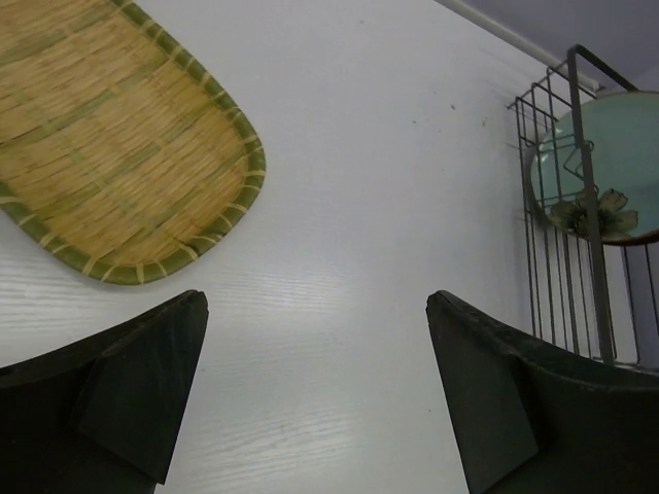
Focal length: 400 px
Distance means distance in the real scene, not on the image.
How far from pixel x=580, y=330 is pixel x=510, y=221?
about 20.6 centimetres

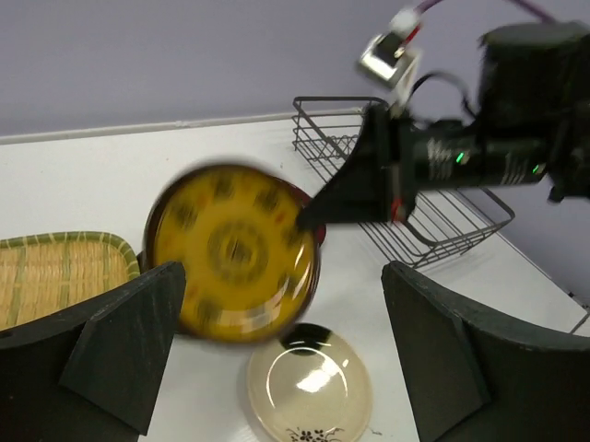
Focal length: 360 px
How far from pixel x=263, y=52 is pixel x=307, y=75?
about 14.6 centimetres

